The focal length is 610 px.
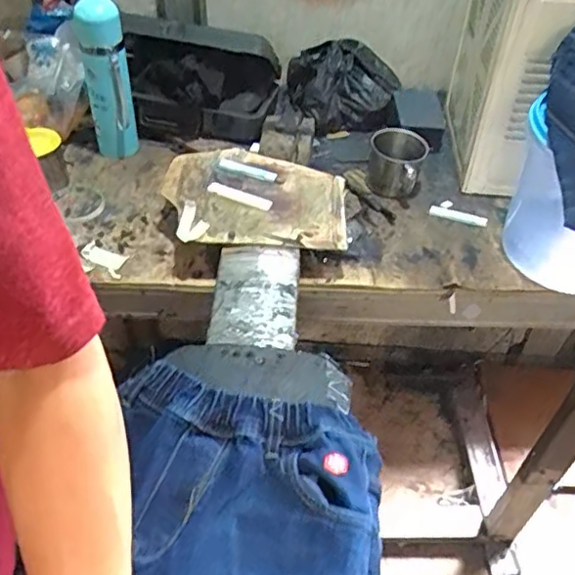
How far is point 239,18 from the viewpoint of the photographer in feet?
3.642

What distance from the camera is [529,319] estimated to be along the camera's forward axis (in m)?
0.827

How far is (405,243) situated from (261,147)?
0.905 feet

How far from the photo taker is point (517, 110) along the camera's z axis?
77.5 cm

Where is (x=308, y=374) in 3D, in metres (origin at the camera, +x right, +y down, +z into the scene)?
(0.021, 0.087, 0.617)

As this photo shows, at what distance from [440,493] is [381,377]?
32.9 cm

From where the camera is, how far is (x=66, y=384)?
35.5cm

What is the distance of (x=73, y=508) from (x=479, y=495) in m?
1.230

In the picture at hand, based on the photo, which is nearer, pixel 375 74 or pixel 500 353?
pixel 375 74

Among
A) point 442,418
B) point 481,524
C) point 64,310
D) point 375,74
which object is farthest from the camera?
point 442,418

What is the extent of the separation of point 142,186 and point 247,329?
362 millimetres

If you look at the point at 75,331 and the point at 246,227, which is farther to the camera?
the point at 246,227

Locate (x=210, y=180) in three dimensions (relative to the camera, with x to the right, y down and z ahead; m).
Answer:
(-0.103, -0.144, 0.826)

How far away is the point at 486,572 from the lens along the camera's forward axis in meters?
1.327

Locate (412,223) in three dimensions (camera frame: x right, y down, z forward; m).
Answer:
(0.173, -0.089, 0.850)

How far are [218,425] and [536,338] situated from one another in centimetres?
120.3

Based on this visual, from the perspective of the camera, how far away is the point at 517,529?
1.365 meters

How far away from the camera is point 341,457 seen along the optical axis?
0.522 metres

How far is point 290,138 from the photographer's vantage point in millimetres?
931

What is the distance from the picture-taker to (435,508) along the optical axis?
4.583ft

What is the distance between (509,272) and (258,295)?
34.0cm

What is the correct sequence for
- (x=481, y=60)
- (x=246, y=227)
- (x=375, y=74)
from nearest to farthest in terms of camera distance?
(x=246, y=227) → (x=481, y=60) → (x=375, y=74)

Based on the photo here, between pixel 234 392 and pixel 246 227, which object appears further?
pixel 246 227
